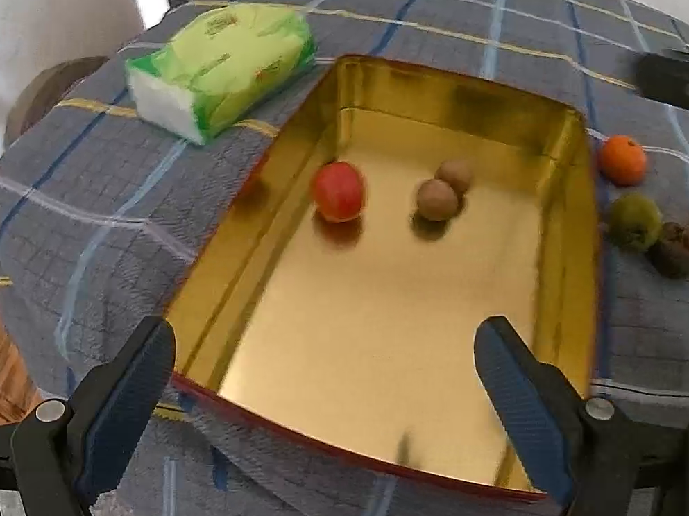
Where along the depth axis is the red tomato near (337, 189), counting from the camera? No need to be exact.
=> Close to 23 centimeters.
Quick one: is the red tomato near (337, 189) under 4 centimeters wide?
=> yes
